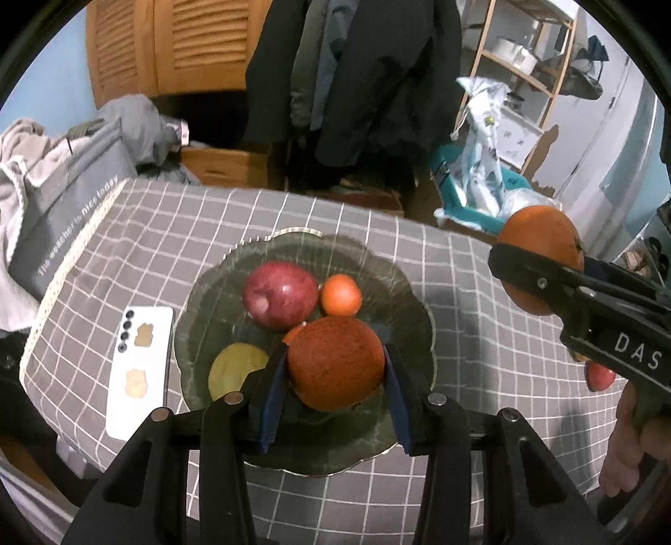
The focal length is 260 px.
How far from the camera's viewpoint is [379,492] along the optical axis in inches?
6.98

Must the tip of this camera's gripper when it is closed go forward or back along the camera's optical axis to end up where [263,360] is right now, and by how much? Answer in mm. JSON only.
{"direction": "forward", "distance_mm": 72}

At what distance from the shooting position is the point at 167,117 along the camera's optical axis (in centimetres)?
58.6

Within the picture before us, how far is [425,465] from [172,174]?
897mm

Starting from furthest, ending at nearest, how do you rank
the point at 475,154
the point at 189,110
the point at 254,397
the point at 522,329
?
the point at 189,110 → the point at 475,154 → the point at 522,329 → the point at 254,397

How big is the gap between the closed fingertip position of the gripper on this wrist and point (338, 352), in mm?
36

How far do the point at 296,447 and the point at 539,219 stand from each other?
0.235m

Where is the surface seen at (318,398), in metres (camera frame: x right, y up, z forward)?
(-0.006, -0.045, 0.094)

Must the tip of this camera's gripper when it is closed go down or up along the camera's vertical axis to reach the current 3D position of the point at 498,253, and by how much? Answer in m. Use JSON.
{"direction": "up", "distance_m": 0.050}

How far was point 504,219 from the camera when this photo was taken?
1.676ft

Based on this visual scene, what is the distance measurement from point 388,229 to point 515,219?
236 millimetres

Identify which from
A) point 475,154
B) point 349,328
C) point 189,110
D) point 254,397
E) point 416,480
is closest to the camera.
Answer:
point 254,397

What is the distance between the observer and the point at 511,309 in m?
0.317

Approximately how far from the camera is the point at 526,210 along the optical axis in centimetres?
10.8

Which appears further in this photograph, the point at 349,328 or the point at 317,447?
the point at 317,447

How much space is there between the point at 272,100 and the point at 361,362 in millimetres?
563

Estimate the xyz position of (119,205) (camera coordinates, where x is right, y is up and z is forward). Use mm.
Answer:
(-355, 129, 302)

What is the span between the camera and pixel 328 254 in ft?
1.027

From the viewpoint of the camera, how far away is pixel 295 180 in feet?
2.601

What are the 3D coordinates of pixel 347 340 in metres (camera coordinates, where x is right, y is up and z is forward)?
(0.005, -0.023, 0.099)

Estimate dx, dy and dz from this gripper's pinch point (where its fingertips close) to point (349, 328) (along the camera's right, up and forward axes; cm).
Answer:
(0.7, 1.6, -2.6)

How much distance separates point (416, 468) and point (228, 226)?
362 mm

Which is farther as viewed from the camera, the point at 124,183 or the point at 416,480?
the point at 124,183

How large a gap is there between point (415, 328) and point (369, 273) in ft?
0.272

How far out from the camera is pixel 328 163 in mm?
507

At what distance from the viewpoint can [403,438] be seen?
2.61 inches

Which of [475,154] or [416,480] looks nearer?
[416,480]
